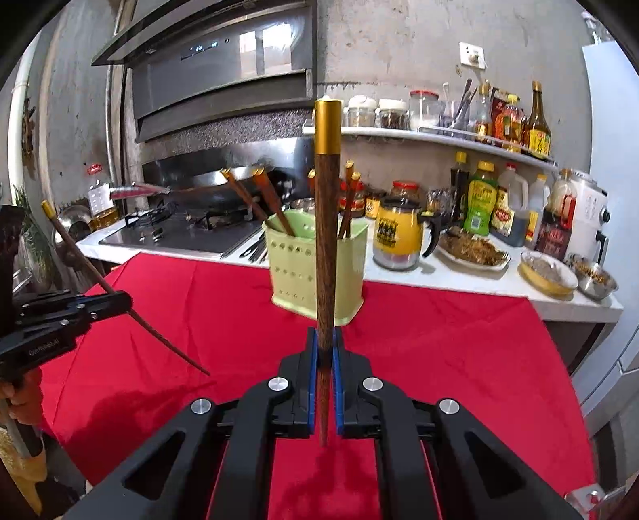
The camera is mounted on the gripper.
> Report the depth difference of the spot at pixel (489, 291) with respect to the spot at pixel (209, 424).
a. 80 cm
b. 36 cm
b.
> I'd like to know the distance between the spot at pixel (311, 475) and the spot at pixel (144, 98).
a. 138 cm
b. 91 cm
a.
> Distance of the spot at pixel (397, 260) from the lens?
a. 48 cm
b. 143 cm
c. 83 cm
a.
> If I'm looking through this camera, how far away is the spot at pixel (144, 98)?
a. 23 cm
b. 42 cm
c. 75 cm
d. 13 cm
c.
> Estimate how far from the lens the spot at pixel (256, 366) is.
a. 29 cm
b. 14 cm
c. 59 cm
a.
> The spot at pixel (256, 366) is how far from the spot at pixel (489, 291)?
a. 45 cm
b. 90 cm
a.
